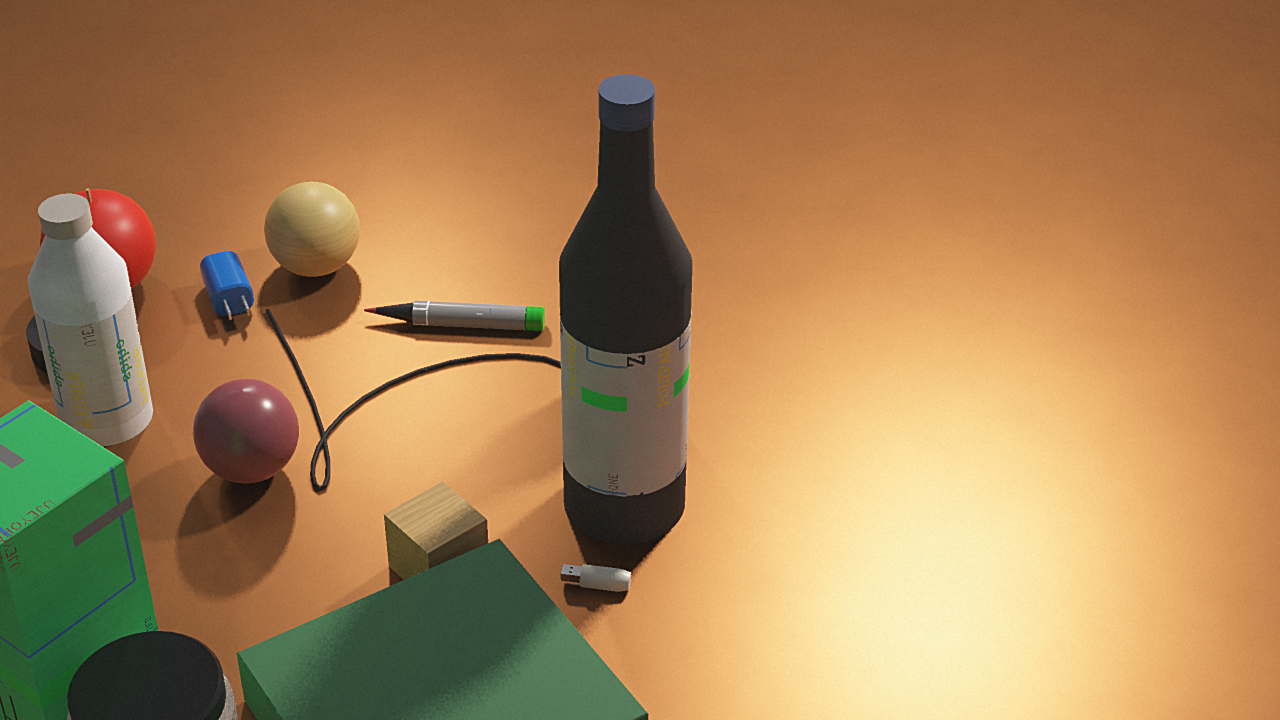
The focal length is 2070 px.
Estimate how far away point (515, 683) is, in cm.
112.2
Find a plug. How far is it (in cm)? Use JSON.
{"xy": [227, 283], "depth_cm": 142.0}
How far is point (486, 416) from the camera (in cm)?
135.4
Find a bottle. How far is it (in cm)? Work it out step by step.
Location: (88, 326)
Edge pixels: (38, 329), (134, 310)
Apparent size = √((134 - 38)² + (329 - 310)²) = 98 px
Real size ≈ 5.9 cm
Depth = focal length · real size / apparent size = 2070 · 5.9 / 98 = 124.6 cm
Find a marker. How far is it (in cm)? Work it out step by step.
Location: (466, 315)
Edge pixels: (364, 310), (544, 318)
Apparent size = √((544 - 364)² + (318 - 310)²) = 180 px
Real size ≈ 12.5 cm
Depth = focal length · real size / apparent size = 2070 · 12.5 / 180 = 143.8 cm
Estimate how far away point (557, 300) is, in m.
1.45
